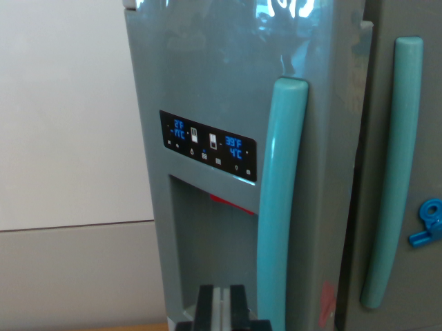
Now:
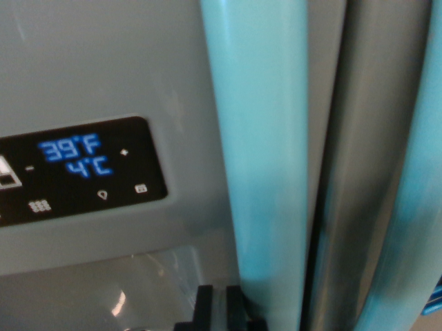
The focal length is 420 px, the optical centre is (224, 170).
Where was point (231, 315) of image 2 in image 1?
on the gripper
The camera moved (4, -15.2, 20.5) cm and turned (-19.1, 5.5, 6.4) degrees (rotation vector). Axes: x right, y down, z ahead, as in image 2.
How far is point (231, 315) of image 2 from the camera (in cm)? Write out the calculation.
In image 1: it moves with the camera, so can't triangulate
Estimated depth ≈ 12.3 cm
